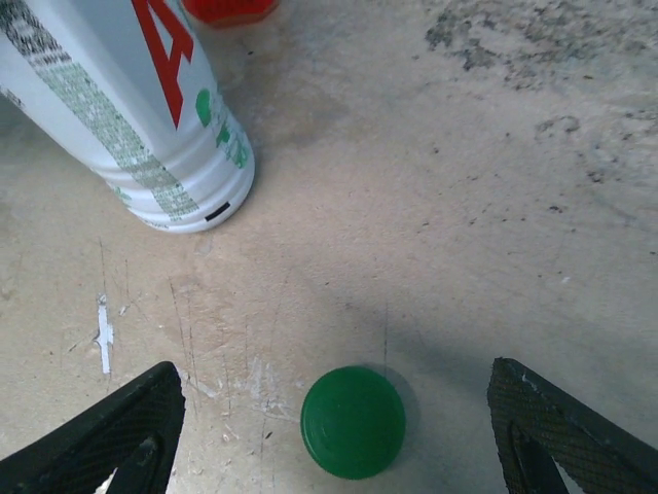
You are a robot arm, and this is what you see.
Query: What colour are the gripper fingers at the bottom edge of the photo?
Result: The gripper fingers are black.
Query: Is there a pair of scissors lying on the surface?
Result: No, there are no scissors in view.
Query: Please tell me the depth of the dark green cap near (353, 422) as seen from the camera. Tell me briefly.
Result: 148 mm, roughly.
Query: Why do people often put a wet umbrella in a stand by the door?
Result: It lets the water drip off in one place instead of wetting the floor.
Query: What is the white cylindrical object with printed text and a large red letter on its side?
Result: It is a printed container that looks like a can or bottle.
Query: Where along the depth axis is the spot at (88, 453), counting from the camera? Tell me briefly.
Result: About 61 mm from the camera.
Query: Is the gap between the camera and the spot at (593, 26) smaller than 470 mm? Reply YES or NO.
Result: YES
